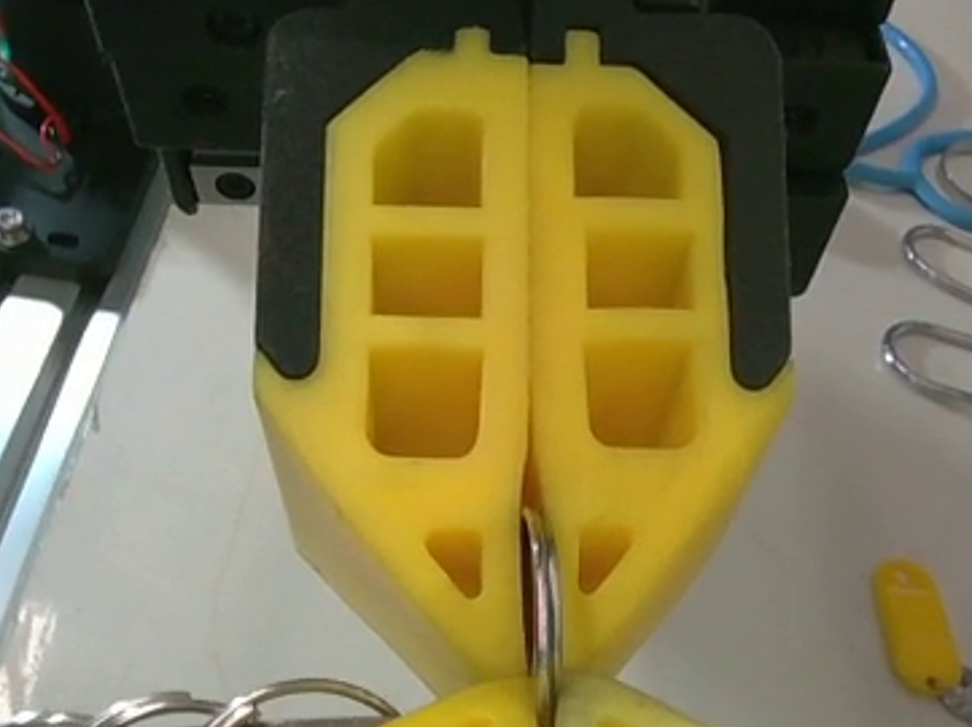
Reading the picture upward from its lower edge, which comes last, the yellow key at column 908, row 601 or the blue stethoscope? the blue stethoscope
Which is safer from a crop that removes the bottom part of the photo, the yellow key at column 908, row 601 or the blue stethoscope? the blue stethoscope
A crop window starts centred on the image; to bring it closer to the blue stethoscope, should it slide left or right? right
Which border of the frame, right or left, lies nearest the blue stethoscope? right
